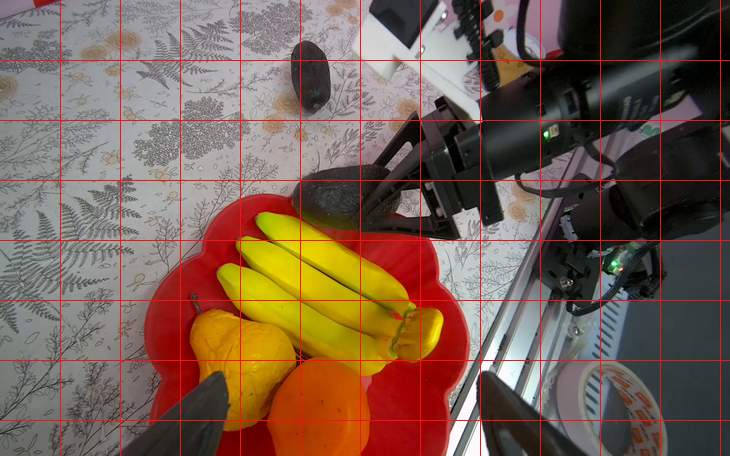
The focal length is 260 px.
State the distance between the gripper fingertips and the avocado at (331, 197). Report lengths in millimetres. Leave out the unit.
139

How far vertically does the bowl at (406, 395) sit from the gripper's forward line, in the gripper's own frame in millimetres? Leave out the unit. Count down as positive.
126

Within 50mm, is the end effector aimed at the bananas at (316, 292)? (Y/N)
N

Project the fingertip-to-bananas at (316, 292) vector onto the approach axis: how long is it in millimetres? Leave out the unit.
113

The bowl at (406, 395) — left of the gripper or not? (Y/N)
N

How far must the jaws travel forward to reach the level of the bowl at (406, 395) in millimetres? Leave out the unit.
73

